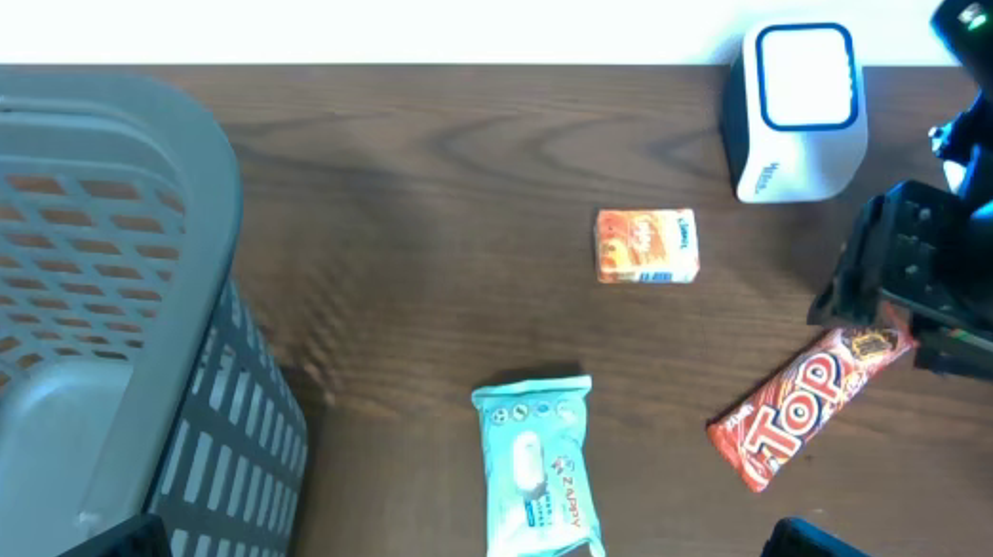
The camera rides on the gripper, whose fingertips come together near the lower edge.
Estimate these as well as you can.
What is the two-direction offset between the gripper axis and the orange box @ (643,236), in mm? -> 141 millimeters to the right; 69 millimeters down
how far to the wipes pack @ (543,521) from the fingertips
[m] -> 0.31 meters
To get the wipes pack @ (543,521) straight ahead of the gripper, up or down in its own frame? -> down
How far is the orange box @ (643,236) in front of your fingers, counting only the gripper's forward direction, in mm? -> 391 millimeters
